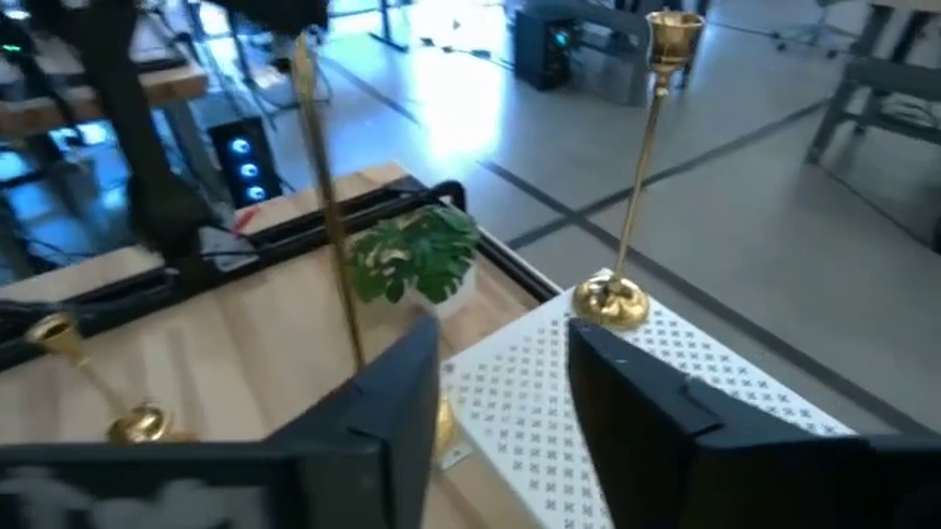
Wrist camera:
<question>Side of the gold candlestick at (x=609, y=300) with respect to the end effector: left or right?</question>
<answer>right</answer>
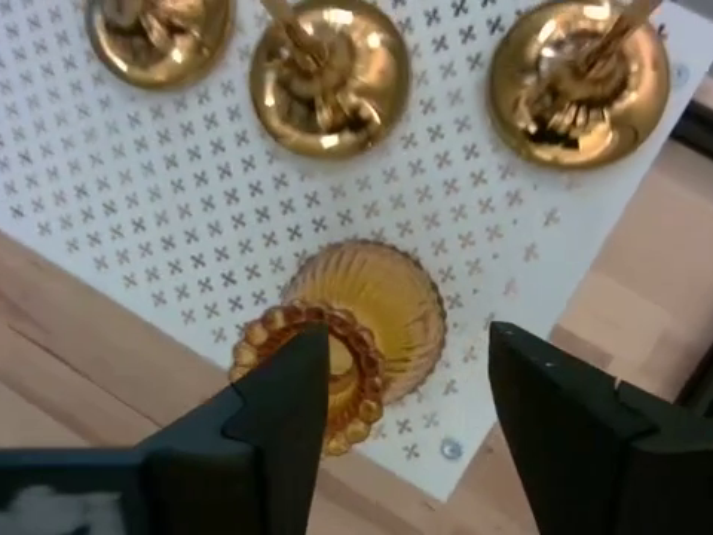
<question>Side of the gold candlestick at (x=331, y=57) with respect to the end effector: left or right?</question>
<answer>left</answer>
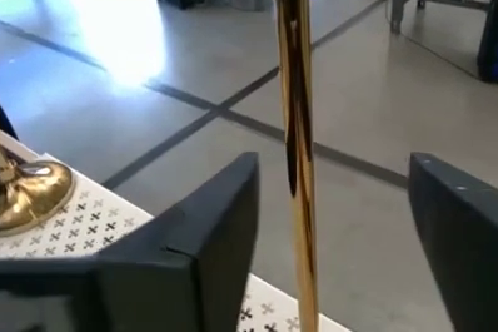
<question>Side of the gold candlestick at (x=19, y=199) with respect to the end effector: left or right?</question>
<answer>left</answer>
